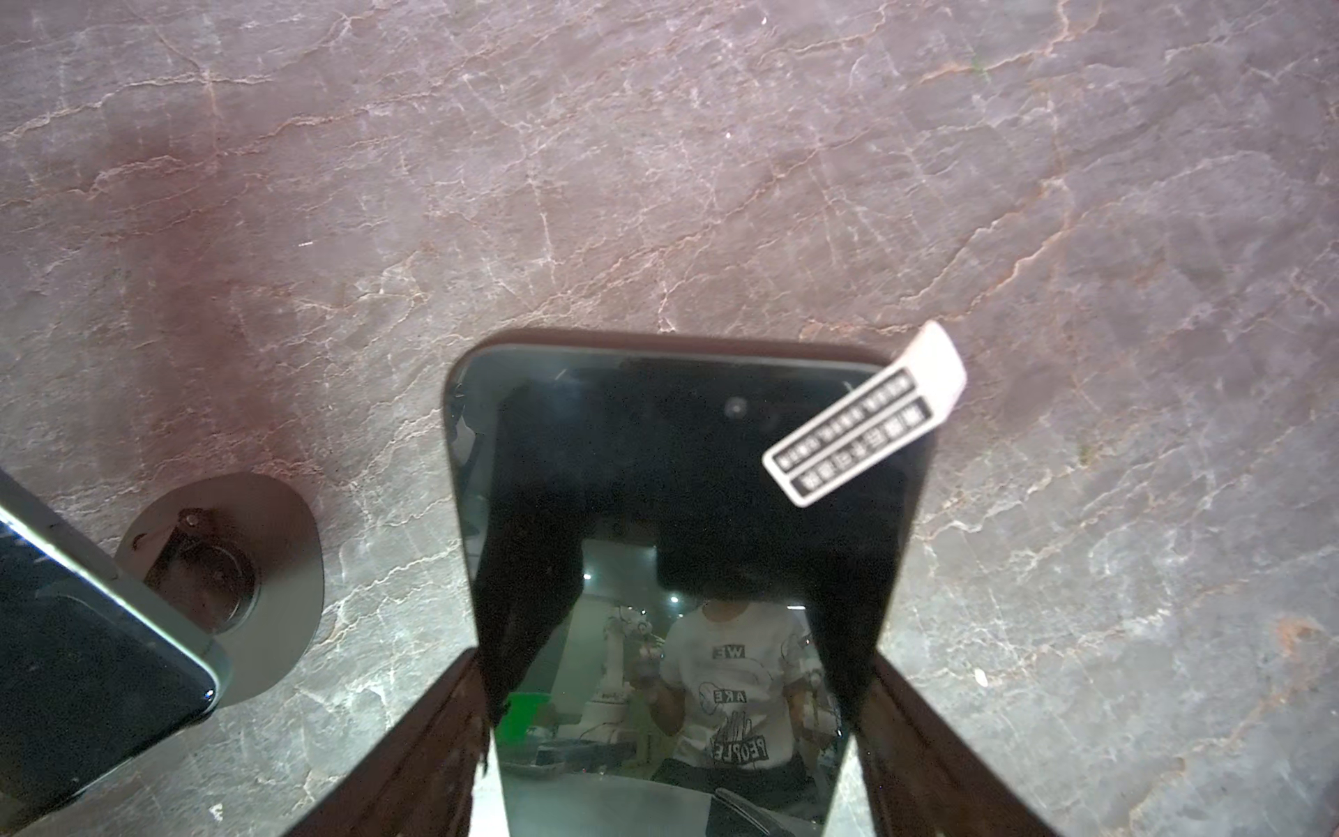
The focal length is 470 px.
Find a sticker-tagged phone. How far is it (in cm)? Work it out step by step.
Pixel: (899, 405)
Opposite edges: (849, 392), (896, 451)
Apparent span = √((896 - 849)² + (451 - 392)²) = 75 px
True span ≈ 1.1 cm
Depth = focal length × true span / apparent span = 470 × 1.1 / 75 = 6.9 cm
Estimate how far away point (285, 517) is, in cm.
19.1
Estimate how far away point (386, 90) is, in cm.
22.3
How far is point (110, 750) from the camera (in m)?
0.127
